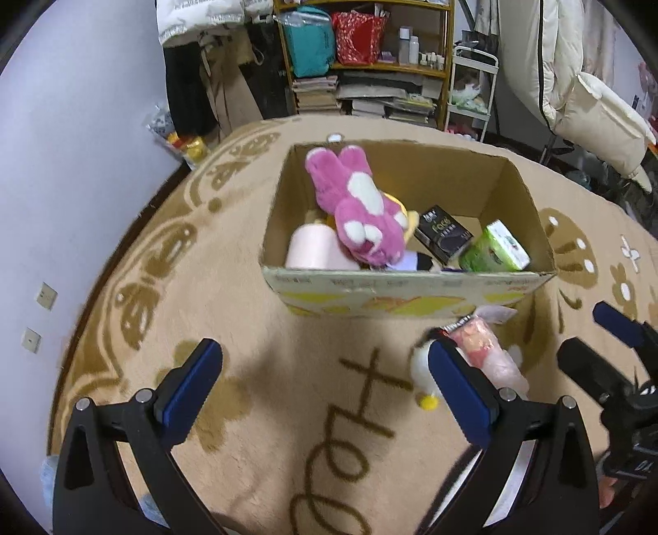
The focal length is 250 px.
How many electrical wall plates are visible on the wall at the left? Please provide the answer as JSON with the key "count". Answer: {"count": 2}
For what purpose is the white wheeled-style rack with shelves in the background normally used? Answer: It is normally used for storing and organising household items.
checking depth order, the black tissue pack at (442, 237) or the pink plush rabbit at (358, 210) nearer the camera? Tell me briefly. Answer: Pretty sure it's the pink plush rabbit.
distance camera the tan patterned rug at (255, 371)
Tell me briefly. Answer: About 0.237 metres.
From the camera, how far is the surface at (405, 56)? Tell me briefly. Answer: Maybe 0.766 metres.
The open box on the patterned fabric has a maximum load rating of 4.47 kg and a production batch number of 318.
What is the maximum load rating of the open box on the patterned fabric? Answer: The maximum load rating of the open box is 4.47 kg.
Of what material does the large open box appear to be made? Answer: Printed cardboard
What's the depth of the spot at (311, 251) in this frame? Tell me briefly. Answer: Maybe 0.209 metres.
